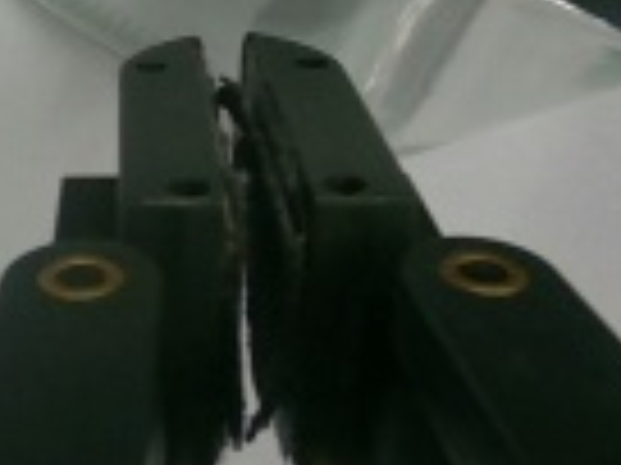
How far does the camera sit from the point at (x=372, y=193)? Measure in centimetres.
8.4 cm
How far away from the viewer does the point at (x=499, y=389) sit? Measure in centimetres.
6.7 cm
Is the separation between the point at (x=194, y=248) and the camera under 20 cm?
yes
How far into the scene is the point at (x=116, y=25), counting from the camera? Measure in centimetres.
13.2 cm
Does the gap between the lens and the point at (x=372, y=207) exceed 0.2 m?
no
